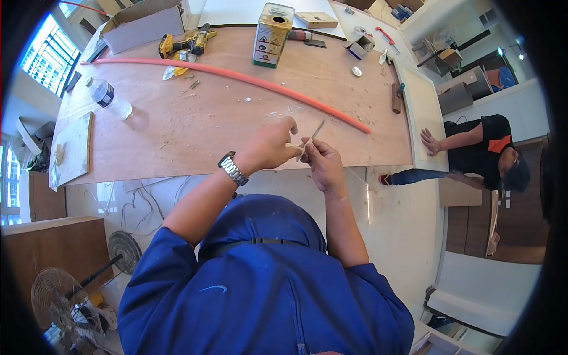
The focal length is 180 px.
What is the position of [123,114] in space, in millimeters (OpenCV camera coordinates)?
(-591, -249, 479)

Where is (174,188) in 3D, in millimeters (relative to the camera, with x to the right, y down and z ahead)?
(-809, 73, 1265)

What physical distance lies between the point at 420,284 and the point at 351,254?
3026 mm

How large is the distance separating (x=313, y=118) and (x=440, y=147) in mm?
827

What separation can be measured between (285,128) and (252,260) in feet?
0.77

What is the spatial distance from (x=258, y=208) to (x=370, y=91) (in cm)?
78.4

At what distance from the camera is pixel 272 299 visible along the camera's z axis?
0.17 meters

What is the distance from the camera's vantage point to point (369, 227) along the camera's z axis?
1.60m

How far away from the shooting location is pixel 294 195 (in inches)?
57.19

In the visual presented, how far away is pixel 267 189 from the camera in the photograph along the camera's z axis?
1383mm

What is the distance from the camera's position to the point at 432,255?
1.84 meters

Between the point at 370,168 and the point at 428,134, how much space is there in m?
0.84

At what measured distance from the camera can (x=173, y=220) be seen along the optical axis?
27.3cm

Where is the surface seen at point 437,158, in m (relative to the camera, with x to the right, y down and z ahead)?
(0.978, -0.127, 0.791)

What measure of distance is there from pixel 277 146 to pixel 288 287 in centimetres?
22.9

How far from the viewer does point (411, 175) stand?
4.507 ft

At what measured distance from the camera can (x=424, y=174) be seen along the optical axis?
1.20 m

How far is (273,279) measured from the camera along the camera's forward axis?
7.90 inches
